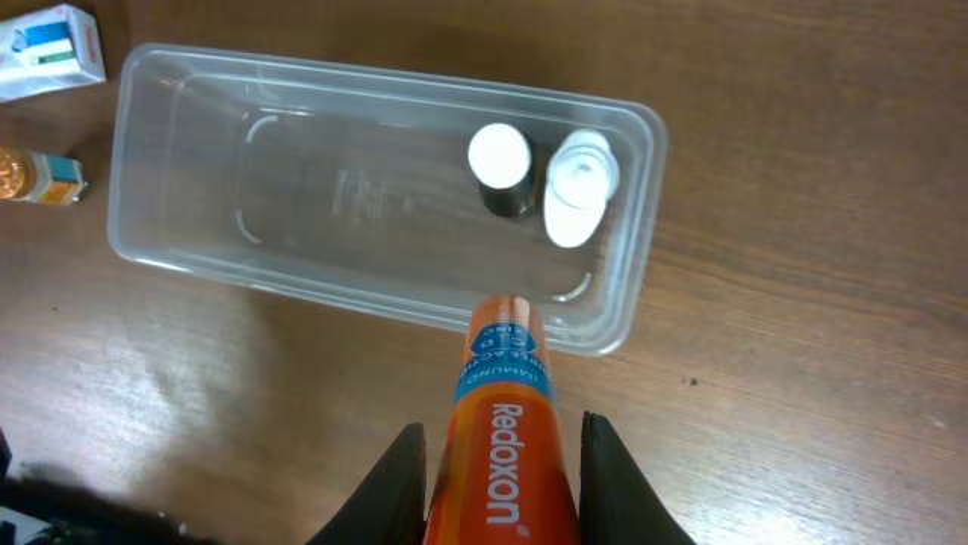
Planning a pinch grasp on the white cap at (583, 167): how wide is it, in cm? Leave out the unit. 3.4
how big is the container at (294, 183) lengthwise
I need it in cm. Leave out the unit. 32.6
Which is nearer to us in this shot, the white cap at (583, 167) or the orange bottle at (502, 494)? orange bottle
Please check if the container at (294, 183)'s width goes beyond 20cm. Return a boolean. false
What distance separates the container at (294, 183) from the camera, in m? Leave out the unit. 0.387
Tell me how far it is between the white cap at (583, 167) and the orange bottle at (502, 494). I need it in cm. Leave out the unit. 19.1
